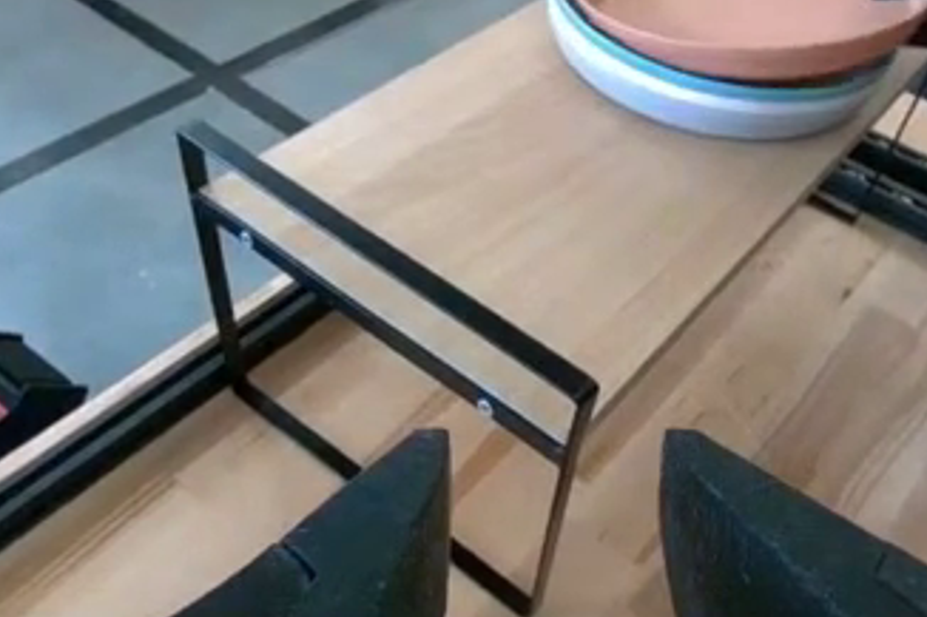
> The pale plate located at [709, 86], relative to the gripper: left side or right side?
right
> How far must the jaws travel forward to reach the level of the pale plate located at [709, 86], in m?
0.343m
